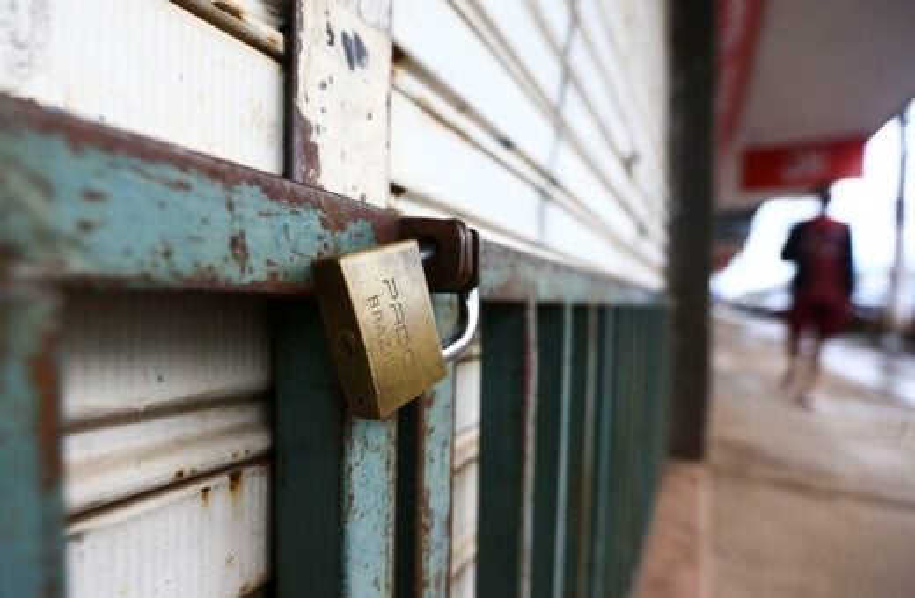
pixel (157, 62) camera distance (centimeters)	17
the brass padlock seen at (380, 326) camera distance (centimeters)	17
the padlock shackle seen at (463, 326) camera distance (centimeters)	22
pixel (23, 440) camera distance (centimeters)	11
